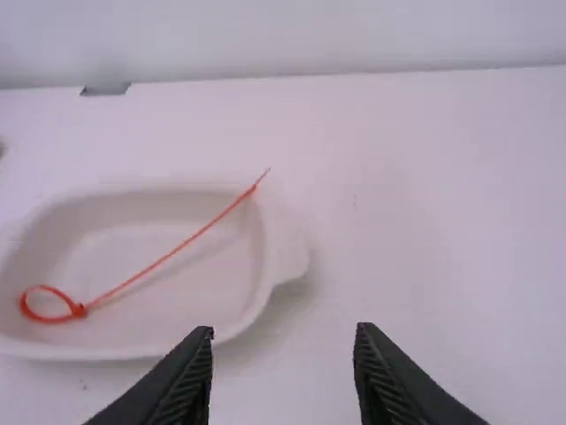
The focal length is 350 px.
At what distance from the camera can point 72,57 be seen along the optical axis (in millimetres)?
489

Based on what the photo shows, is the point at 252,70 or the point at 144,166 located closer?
the point at 144,166

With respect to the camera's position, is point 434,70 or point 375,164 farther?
point 434,70

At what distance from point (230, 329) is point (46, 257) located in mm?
173

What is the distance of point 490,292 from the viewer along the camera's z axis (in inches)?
10.13

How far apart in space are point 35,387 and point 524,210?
0.407 metres

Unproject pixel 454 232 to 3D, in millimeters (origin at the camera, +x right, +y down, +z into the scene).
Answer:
(146, 14, 297)

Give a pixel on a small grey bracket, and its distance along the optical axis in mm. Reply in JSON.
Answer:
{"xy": [104, 88], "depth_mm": 497}

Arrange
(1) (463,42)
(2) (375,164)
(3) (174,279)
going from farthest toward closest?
(1) (463,42) > (2) (375,164) > (3) (174,279)

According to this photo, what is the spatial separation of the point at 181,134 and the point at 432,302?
32.1 cm

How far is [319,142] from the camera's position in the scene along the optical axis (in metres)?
0.391

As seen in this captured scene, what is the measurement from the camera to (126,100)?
46.8 cm

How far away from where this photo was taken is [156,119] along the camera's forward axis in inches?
17.03

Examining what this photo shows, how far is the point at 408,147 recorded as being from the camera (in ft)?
1.246

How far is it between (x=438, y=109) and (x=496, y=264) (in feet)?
0.771

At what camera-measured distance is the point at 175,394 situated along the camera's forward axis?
2.57 inches

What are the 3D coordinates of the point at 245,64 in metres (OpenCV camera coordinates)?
(-0.057, -0.222, 0.505)

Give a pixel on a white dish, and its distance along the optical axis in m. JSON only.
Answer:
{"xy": [283, 266], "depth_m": 0.240}

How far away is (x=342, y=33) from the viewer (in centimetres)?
47.9
